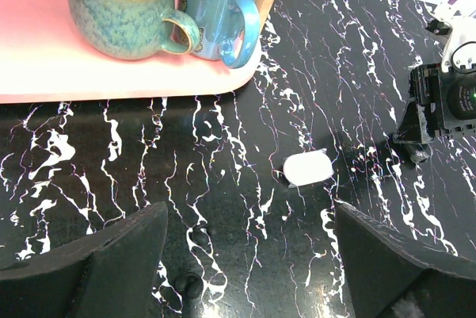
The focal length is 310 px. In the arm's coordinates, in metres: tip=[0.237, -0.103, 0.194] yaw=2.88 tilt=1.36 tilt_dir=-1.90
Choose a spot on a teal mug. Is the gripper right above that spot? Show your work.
Teal mug: pixel (125, 15)
Going straight down, the gripper lands at: (193, 271)
Gap right in the image ≈ -0.103 m
Gap up in the image ≈ 0.214 m
Image right, in the arm's axes = (cos(yaw), sin(yaw)) = (cos(2.88), sin(2.88)) = (-0.966, 0.259)
Image up, in the arm's axes = (-sin(yaw), cos(yaw)) = (-0.259, -0.966)
Move = gap right × image right + gap up × image up = -0.103 × (-0.966, 0.259) + 0.214 × (-0.259, -0.966) = (0.044, -0.233) m
New position = tip + move = (0.237, -0.103) + (0.044, -0.233) = (0.281, -0.336) m
Distance to move = √(0.044² + (-0.233)²) = 0.237 m
Lined up (within 0.02 m)? 0.237 ≥ 0.02, so no
